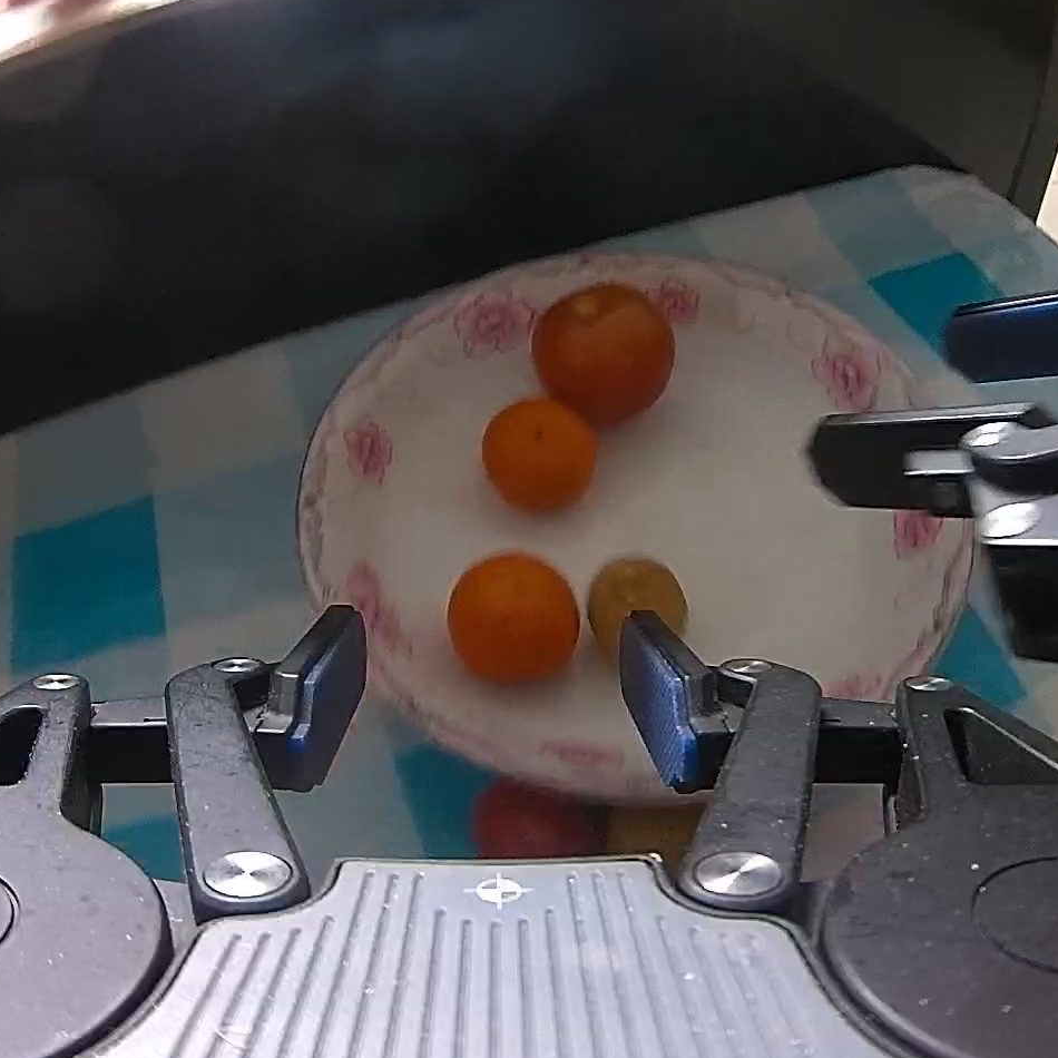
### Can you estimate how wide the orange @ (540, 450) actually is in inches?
1.2 in

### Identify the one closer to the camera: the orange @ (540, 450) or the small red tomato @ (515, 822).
the small red tomato

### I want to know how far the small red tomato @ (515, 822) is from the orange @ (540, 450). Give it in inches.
3.9 in

